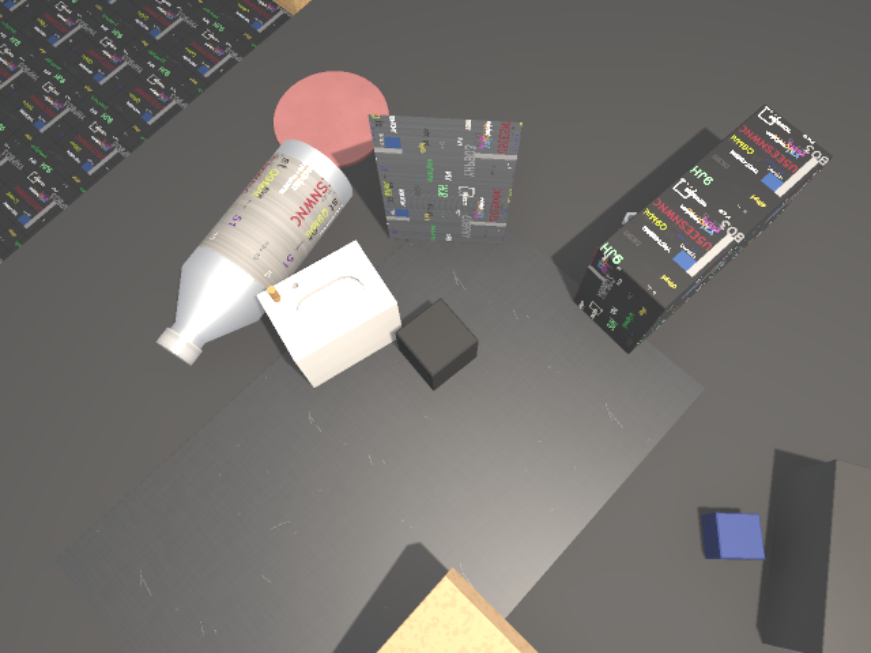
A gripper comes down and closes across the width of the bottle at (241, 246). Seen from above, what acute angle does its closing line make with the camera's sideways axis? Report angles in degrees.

about 35 deg

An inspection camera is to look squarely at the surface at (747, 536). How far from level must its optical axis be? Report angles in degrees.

about 90 deg

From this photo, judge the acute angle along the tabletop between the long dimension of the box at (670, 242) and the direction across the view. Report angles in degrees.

about 41 deg

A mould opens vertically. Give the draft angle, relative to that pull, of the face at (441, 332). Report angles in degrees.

about 90 deg

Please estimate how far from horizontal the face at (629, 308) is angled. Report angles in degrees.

about 90 deg

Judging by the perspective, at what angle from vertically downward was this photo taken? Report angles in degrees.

about 20 deg

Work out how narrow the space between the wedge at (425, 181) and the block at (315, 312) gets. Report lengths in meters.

about 0.04 m

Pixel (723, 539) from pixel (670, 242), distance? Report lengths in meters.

about 0.20 m

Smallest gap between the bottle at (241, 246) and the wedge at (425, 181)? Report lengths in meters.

about 0.03 m

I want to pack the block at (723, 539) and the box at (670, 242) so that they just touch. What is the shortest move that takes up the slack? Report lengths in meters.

about 0.13 m

